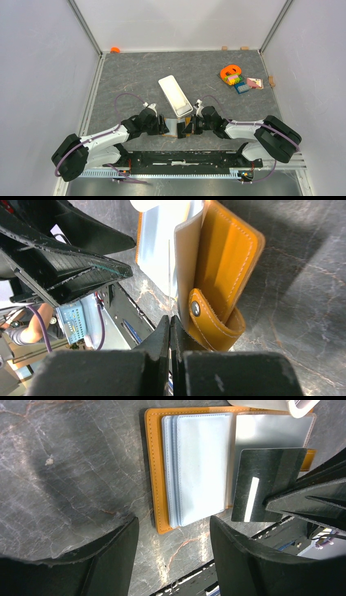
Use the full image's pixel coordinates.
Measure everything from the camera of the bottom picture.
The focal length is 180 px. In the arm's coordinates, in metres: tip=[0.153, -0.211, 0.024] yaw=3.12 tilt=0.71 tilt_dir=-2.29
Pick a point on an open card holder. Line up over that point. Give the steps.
Open card holder: at (202, 469)
Going straight down, the gripper lands at: (169, 517)
Error right in the image ≈ 0.030 m
Error up in the image ≈ 0.040 m
Image right, in the arm's axes = (cos(yaw), sin(yaw)) = (cos(3.12), sin(3.12)) = (-1.000, 0.022)
Image up, in the arm's axes = (-sin(yaw), cos(yaw)) = (-0.022, -1.000)
Move = error right × image right + error up × image up = 0.030 × (-1.000, 0.022) + 0.040 × (-0.022, -1.000) = (-0.031, -0.039) m
New position = tip + move = (0.153, -0.211) + (-0.031, -0.039) = (0.122, -0.250) m
Distance to move = √((-0.031)² + (-0.039)²) = 0.050 m
Lined up before the move (within 0.02 m)? 0.050 ≥ 0.02, so no
